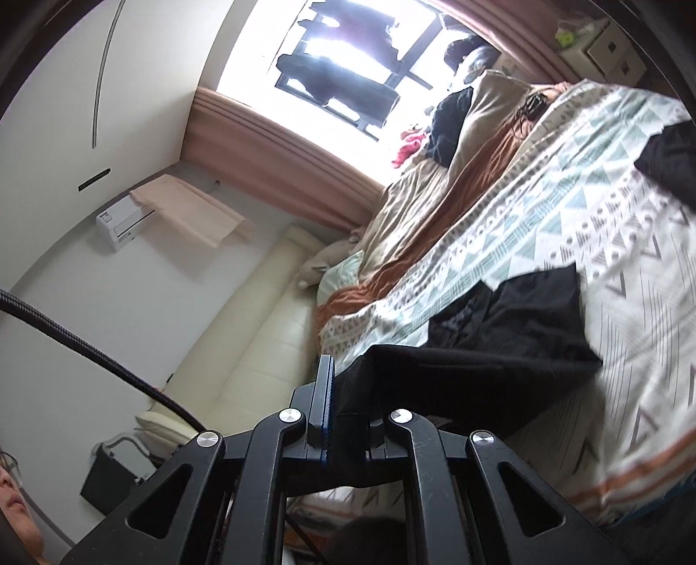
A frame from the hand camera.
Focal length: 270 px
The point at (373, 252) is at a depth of 150.9 centimetres.
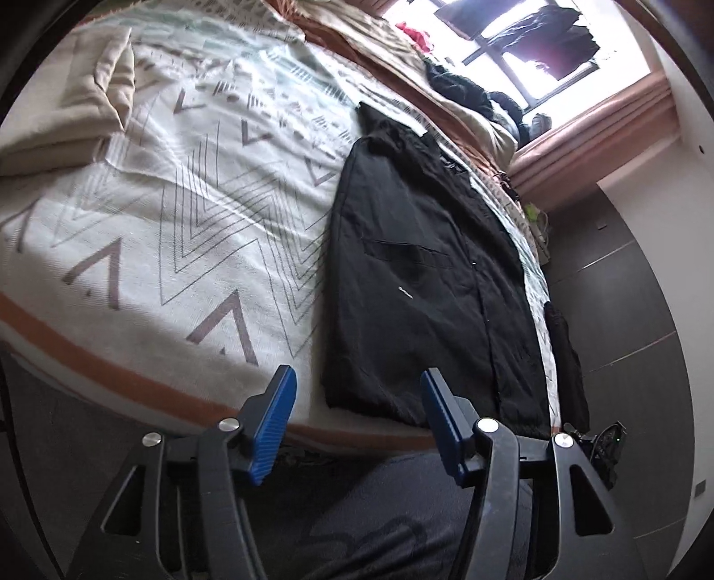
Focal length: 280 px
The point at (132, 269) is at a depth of 10.7 centimetres.
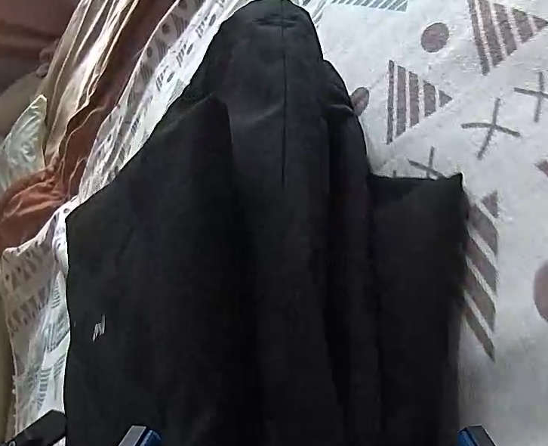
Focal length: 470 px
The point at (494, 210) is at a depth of 13.1 centimetres.
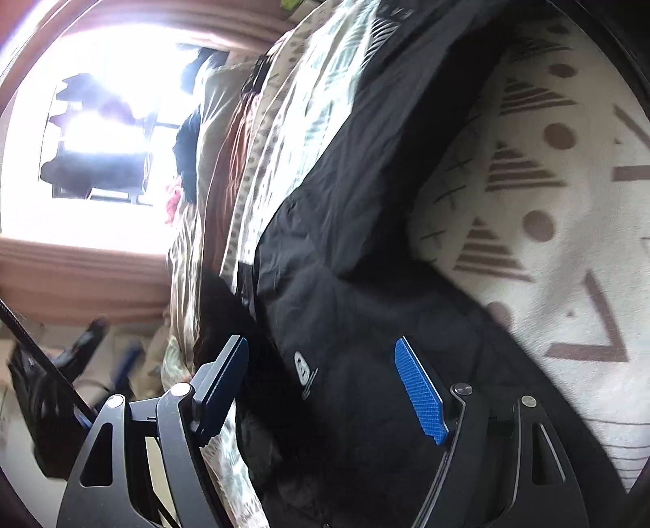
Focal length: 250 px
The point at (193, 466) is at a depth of 4.1 centimetres.
